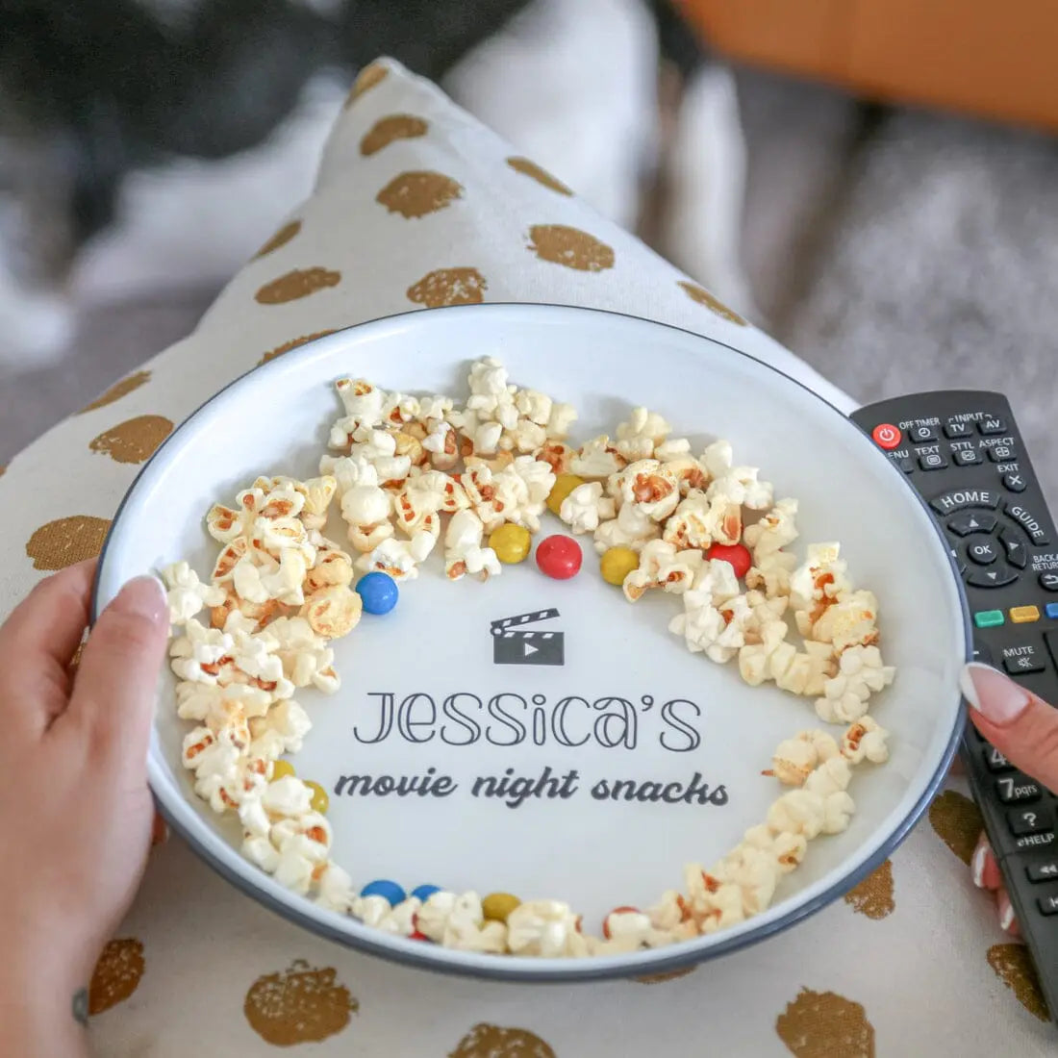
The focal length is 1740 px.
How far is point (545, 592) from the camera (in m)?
0.591
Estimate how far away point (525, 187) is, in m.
0.713
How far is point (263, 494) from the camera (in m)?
0.580
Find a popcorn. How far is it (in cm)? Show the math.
Position in the image: (543, 930)
Edge pixels: (507, 923), (583, 938)
Apparent span = √((583 - 507)² + (938 - 923)²) = 77 px
Real span ≈ 2.2 cm
Depth = focal length × real span / apparent span = 1740 × 2.2 / 77 = 49.7 cm
